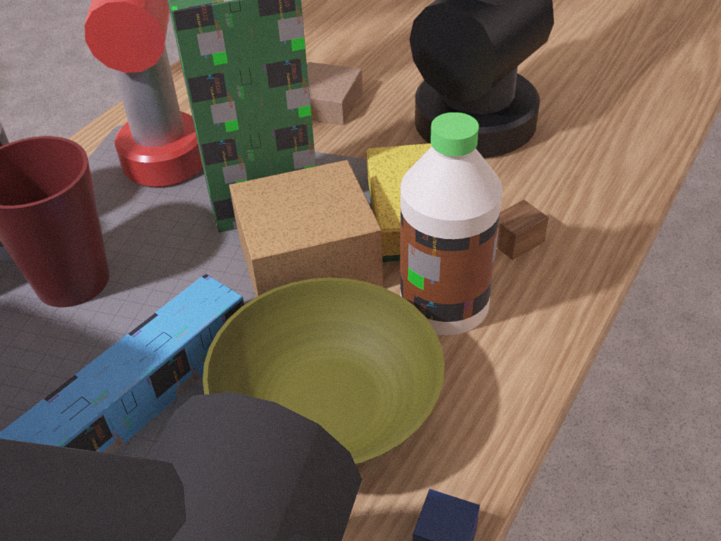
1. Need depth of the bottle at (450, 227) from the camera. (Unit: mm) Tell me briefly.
It's about 529 mm away.
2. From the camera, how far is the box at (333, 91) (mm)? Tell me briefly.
Its depth is about 799 mm.
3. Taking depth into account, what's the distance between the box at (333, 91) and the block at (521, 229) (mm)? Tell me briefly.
Looks like 263 mm.
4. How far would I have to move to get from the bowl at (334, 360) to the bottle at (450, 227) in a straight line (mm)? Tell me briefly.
Roughly 133 mm.
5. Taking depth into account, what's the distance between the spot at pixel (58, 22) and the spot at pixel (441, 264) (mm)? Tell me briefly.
About 2499 mm apart.
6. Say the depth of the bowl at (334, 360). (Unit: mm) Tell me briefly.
It's about 584 mm away.
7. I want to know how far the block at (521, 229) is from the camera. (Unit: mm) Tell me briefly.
I'd say 644 mm.
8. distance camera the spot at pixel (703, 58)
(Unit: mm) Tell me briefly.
Depth: 871 mm.
